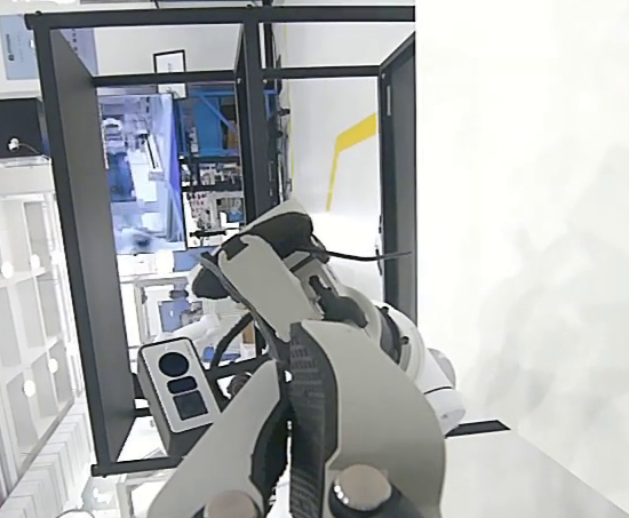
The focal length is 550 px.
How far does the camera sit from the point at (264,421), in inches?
4.1
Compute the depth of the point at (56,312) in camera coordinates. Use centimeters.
560.3
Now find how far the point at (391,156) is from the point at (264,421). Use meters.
1.058
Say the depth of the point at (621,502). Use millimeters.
323
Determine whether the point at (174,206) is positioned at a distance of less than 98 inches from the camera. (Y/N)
N
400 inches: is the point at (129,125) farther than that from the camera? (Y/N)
N
